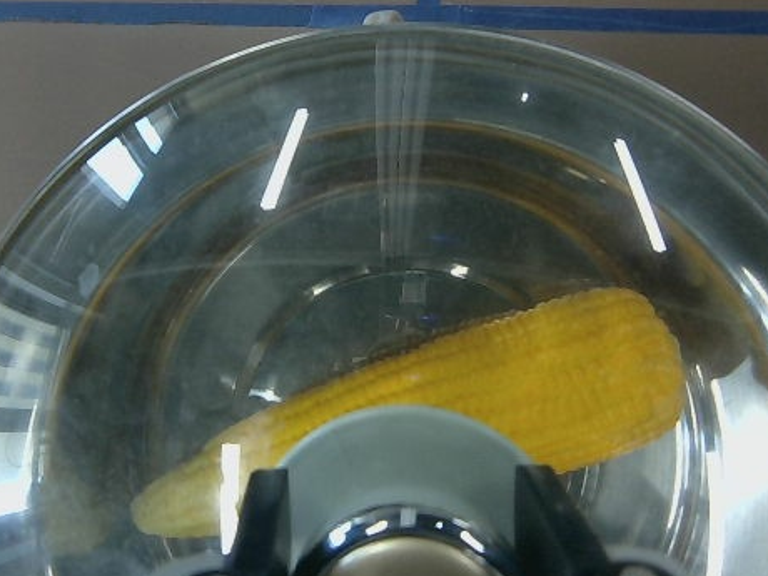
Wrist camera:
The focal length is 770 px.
the move, not forward, that aims the claw at the corn located at (506, 374), in m? Answer in a sentence. Answer: Correction is 0.036 m to the right and 0.008 m up.
What is the depth gap between the gripper fingertips and the corn located at (506, 374), along the approach direction only, in m? Answer in a sentence. Answer: The corn located at (506, 374) is 0.071 m ahead.
